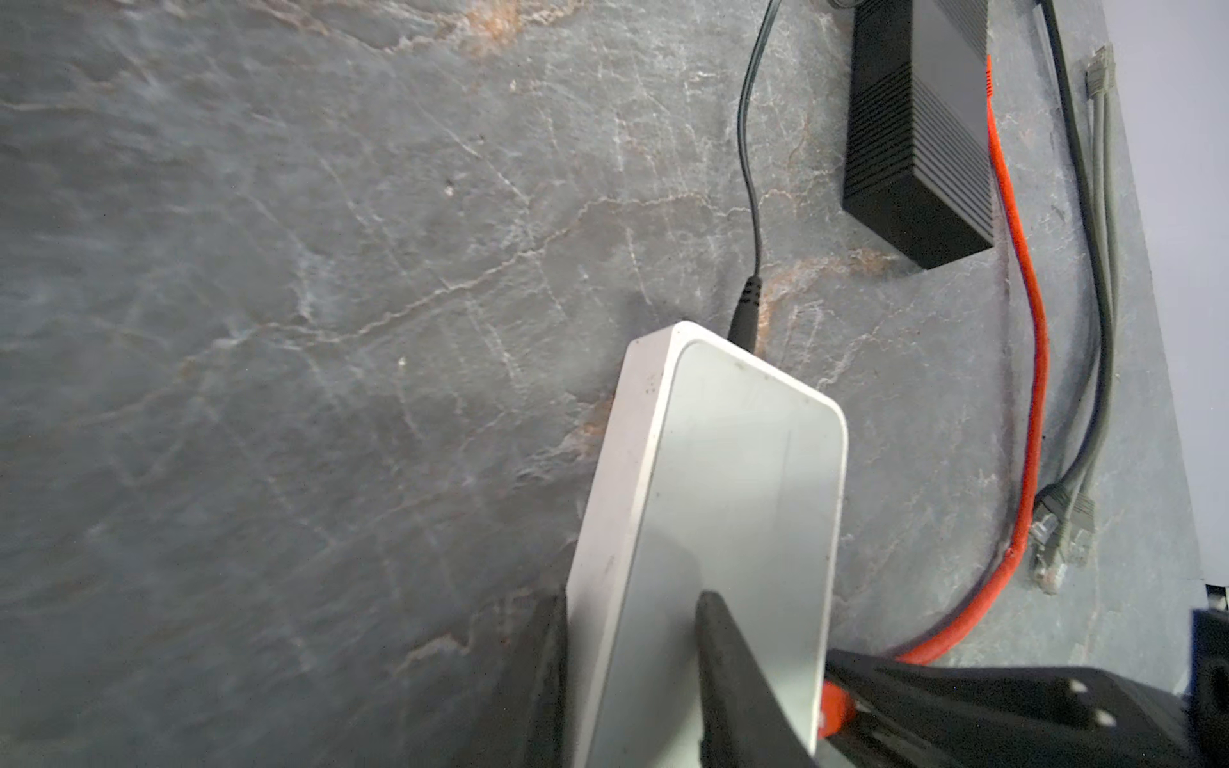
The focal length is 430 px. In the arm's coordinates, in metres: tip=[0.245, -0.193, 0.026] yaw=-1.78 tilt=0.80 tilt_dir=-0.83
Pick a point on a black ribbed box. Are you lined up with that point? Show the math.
Black ribbed box: pixel (919, 139)
Going straight down, the gripper lands at: (618, 627)
Offset right in the picture ~ 0.122 m
Offset up in the picture ~ 0.143 m
Picture right, in the arm's axes = (cos(yaw), sin(yaw)) = (cos(-1.78), sin(-1.78)) = (-0.208, -0.978)
Picture up, in the arm's axes = (-sin(yaw), cos(yaw)) = (0.978, -0.208)
Move = offset right * picture right + offset up * picture up = 0.122 * (-0.208, -0.978) + 0.143 * (0.978, -0.208) = (0.114, -0.149) m
New position = tip + move = (0.245, -0.193) + (0.114, -0.149) = (0.359, -0.342) m
Distance to move = sqrt(0.114**2 + (-0.149)**2) = 0.188 m
Lined up (within 0.02 m)? 0.188 >= 0.02, so no
